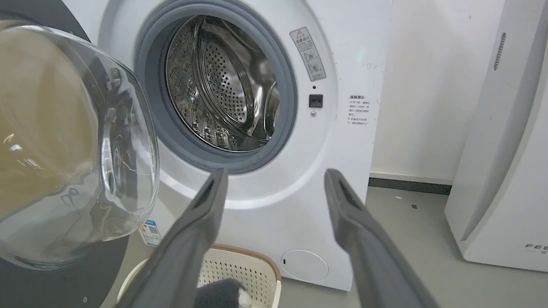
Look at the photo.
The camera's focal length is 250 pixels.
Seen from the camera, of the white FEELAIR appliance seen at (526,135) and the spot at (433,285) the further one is the spot at (433,285).
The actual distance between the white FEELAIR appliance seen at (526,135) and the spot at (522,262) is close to 36.9 cm.
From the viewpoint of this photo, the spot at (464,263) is 64.7 cm away.
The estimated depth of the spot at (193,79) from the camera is 83.0 cm.
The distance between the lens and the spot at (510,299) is 54.6 cm.
